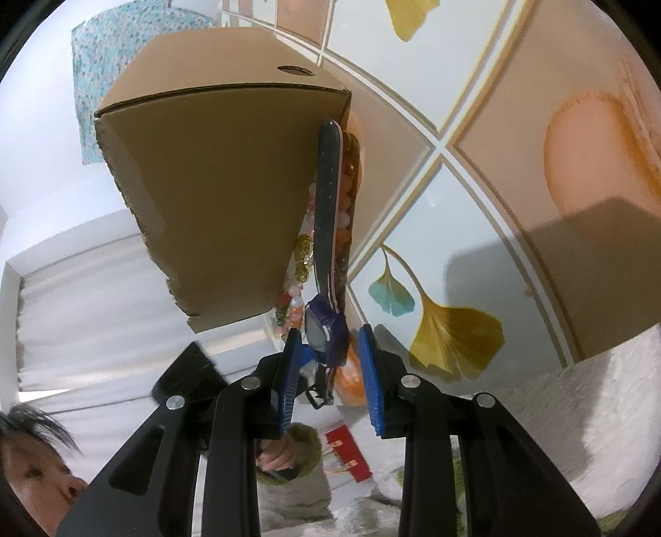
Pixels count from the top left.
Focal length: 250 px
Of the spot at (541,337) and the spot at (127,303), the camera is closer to the spot at (541,337).
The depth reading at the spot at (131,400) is 4 feet.
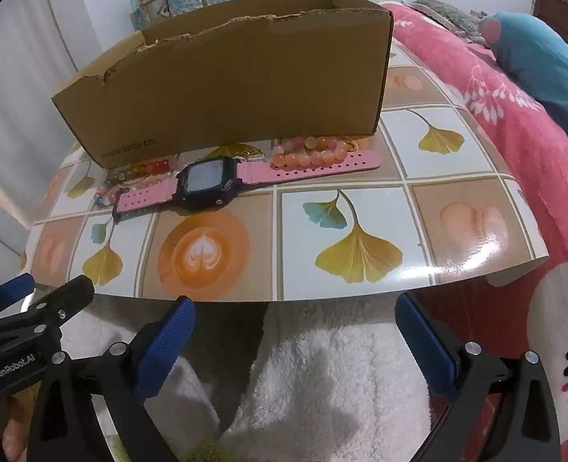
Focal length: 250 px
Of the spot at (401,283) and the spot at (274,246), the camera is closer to the spot at (401,283).
